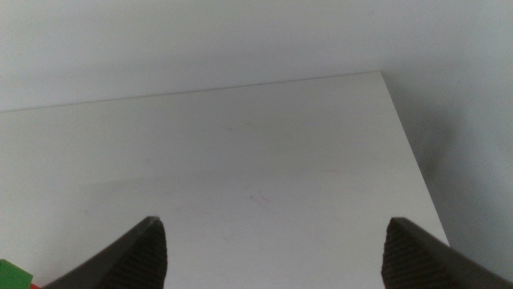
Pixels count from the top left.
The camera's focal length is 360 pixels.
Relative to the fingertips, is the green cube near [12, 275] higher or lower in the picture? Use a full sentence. The green cube near [12, 275] is lower in the picture.
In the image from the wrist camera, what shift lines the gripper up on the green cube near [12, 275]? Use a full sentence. To face the green cube near [12, 275] head-on, the hand should translate 24.4 cm to the left and 16.9 cm down.
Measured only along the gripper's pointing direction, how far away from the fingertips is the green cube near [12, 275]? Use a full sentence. The forward offset of the green cube near [12, 275] from the gripper's fingertips along the gripper's pointing direction is 18.4 cm.
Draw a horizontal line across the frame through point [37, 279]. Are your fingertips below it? No.
